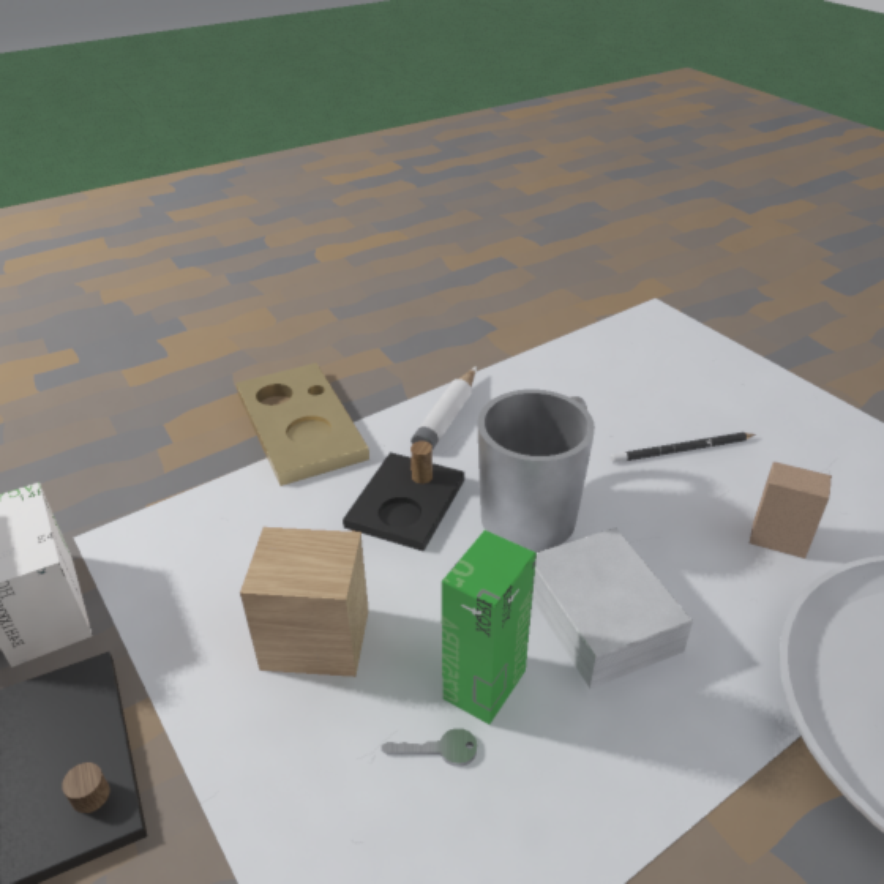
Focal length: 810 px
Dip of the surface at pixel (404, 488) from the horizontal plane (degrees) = 1
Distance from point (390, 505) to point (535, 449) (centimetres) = 10.6
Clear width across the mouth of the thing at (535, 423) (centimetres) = 6.3
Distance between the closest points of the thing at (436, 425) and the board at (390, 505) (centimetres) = 1.5
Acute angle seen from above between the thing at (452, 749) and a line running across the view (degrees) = 9
